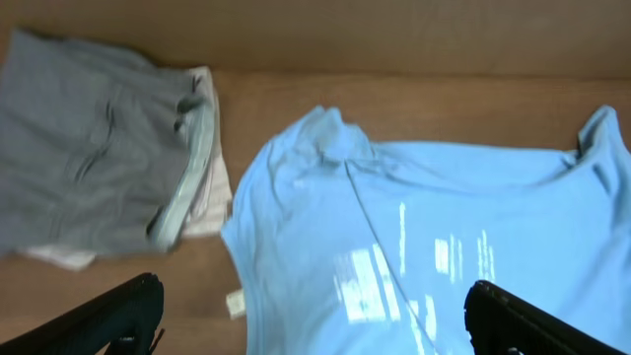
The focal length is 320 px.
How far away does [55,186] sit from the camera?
0.36 metres

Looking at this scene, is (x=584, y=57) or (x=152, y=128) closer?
(x=152, y=128)

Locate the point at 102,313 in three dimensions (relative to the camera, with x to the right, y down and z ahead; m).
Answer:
(-0.047, 0.030, 0.070)

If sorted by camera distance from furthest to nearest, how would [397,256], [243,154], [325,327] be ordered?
[243,154] → [397,256] → [325,327]

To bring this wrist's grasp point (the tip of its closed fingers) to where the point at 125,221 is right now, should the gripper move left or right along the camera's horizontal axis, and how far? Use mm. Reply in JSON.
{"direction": "left", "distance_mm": 208}

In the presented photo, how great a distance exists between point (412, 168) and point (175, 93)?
0.35 m

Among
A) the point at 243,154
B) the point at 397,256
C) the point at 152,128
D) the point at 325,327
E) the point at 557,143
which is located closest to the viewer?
the point at 152,128

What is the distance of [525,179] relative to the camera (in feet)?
1.63

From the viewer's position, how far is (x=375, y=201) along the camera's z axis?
1.560 feet

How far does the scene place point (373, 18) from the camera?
402mm

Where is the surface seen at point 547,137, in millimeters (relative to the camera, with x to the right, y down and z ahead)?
(379, -67, 521)

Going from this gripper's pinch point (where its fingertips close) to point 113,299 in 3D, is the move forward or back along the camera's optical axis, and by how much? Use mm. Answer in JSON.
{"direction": "back", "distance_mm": 21}

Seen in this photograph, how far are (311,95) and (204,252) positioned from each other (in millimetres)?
289

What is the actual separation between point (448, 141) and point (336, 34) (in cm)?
24.1

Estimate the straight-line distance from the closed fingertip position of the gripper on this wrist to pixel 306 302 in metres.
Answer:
0.36

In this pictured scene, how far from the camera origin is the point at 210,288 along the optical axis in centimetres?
43.0

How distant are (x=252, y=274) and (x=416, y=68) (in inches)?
15.97

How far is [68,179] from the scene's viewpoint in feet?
1.20

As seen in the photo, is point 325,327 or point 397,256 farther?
point 397,256

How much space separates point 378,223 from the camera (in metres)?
0.47

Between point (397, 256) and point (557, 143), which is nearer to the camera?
point (397, 256)

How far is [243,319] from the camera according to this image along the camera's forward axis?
42.2 cm

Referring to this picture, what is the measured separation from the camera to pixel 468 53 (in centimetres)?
47.9

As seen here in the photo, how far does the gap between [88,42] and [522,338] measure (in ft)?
1.75

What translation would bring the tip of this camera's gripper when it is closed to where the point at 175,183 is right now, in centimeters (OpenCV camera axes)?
(-17.7, -2.7, 30.7)

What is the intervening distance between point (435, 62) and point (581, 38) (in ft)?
0.64

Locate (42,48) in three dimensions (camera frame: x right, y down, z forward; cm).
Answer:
(-33.8, -16.0, 39.1)
